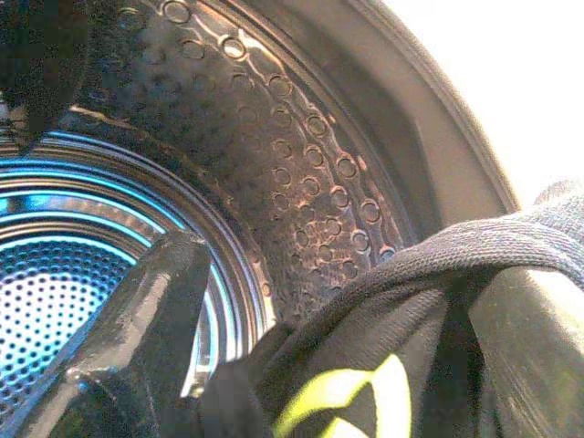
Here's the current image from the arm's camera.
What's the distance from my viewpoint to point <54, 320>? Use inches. The camera is separated from point <54, 320> by 20.1 inches.
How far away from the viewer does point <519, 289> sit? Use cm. Point <519, 289> is at a depth of 7.2 centimeters.
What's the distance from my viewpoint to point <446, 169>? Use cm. Seen from the camera, point <446, 169> lies at a depth of 25.8 centimeters.
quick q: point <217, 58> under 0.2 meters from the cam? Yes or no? No.
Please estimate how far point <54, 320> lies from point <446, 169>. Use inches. distance from point <54, 320> to point <446, 169> is roughly 21.3 inches
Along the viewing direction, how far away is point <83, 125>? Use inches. The distance between the lens and point <83, 125> is 19.0 inches.
